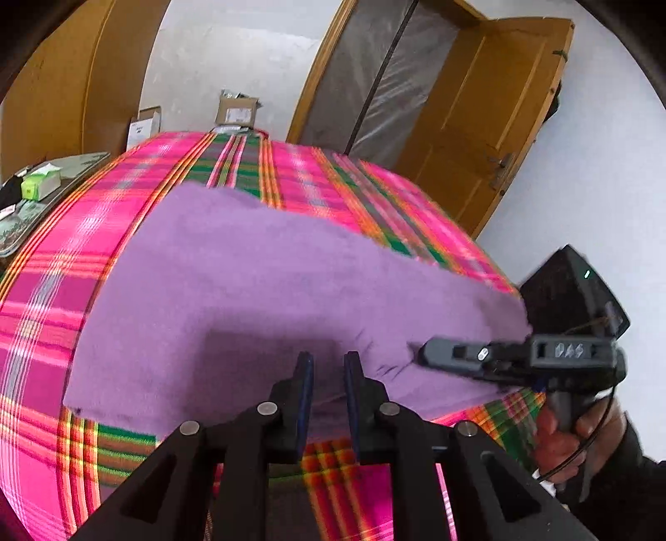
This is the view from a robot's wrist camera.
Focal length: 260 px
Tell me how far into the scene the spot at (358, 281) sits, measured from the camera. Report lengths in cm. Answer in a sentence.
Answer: Relative to the camera, the spot at (358, 281) sits at a depth of 20.8 centimeters.
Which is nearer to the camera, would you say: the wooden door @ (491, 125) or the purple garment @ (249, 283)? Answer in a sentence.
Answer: Comparing the wooden door @ (491, 125) with the purple garment @ (249, 283), the nearer to the camera is the purple garment.
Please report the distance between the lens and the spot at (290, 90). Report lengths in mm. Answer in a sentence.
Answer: In this image, the depth of the spot at (290, 90) is roughly 1051 millimeters.
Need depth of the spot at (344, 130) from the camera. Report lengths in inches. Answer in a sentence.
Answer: Looking through the camera, the spot at (344, 130) is about 59.2 inches away.
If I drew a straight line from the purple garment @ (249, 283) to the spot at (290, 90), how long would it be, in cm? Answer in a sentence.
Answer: Between the purple garment @ (249, 283) and the spot at (290, 90), the distance is 140.6 centimeters.
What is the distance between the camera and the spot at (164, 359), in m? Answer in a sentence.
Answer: Looking through the camera, the spot at (164, 359) is about 0.113 meters away.
